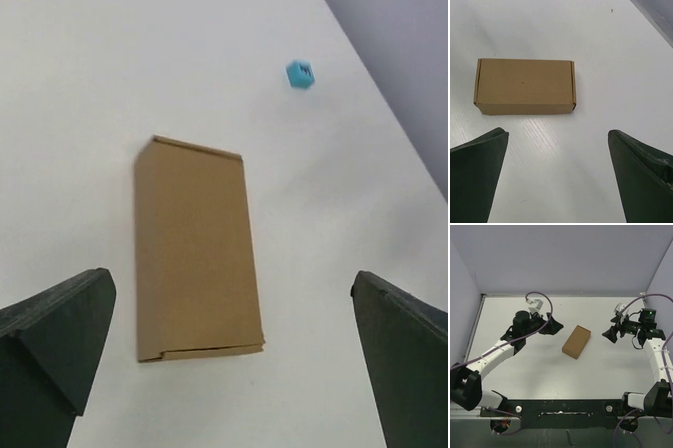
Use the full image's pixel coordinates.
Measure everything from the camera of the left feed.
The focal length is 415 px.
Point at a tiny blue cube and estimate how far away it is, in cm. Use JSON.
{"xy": [300, 74], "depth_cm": 54.2}
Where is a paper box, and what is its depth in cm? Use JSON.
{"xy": [195, 250], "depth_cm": 33.4}
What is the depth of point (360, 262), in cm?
51.6
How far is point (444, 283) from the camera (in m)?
0.598
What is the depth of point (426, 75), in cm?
65.8
